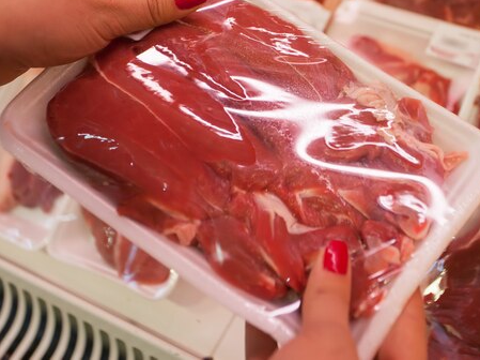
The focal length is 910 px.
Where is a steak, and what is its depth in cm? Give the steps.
Position in the image: (256, 150)
Endpoints: (70, 83), (432, 214)
Span in the image = √((432 - 70)² + (214 - 83)²) = 385 px
Physical span ≈ 19.5 cm
Depth = focal length · physical span / span in the image = 910 · 19.5 / 385 = 46.1 cm
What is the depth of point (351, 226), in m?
0.446
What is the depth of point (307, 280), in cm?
43.2
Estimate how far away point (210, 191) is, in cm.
45.0
